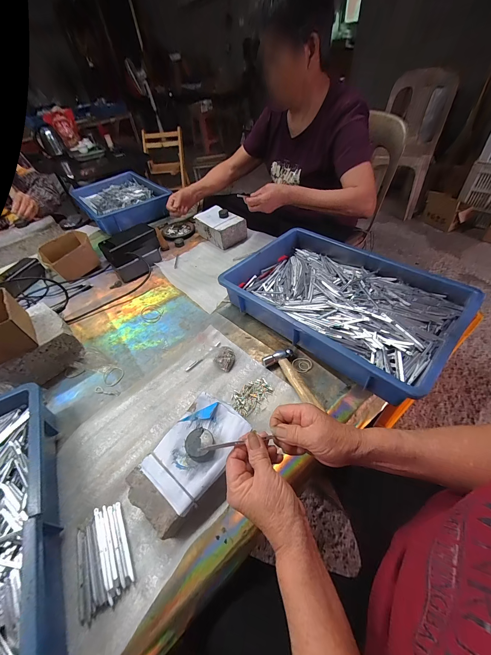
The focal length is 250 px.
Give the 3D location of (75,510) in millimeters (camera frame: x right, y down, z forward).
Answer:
(-227, 244, 340)

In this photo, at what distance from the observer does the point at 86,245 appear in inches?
27.26

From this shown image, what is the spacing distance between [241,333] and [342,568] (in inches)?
26.71

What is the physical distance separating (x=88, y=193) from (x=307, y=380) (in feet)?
3.756

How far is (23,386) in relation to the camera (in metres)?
0.401

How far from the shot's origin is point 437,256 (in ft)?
4.554

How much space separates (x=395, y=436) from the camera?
0.297 metres

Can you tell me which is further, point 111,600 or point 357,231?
point 357,231

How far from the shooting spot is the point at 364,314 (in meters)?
0.477

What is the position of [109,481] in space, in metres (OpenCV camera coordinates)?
(-0.193, 0.218, 0.361)

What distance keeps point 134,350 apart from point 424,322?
561 mm

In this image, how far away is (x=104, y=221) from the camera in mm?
829

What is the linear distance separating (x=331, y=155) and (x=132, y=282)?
65.0cm

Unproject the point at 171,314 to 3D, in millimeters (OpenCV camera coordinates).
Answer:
(-176, -31, 603)

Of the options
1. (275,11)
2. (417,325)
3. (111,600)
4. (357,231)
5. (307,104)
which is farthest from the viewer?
(357,231)

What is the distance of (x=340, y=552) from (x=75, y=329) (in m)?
0.892

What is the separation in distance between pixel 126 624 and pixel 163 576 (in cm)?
5.0

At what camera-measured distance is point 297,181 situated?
0.806 metres

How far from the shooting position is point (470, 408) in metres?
0.880

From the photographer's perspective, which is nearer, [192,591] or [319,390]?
[192,591]

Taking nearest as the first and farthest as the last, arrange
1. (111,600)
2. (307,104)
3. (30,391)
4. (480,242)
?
(111,600), (30,391), (307,104), (480,242)

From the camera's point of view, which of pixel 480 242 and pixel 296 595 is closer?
pixel 296 595

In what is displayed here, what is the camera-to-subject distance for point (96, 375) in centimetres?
49.4
